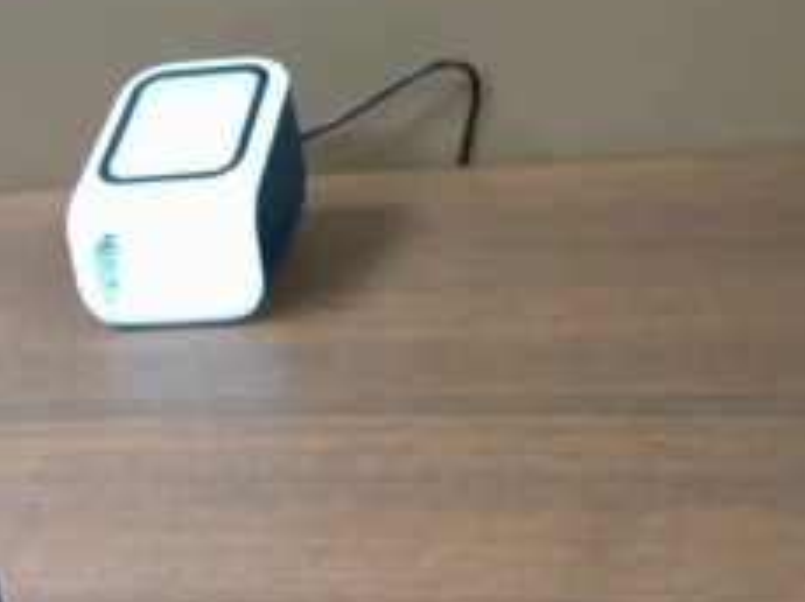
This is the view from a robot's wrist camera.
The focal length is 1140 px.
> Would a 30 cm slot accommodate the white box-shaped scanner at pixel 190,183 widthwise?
Yes.
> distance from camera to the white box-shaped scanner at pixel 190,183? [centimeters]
The white box-shaped scanner at pixel 190,183 sits about 50.3 cm away.
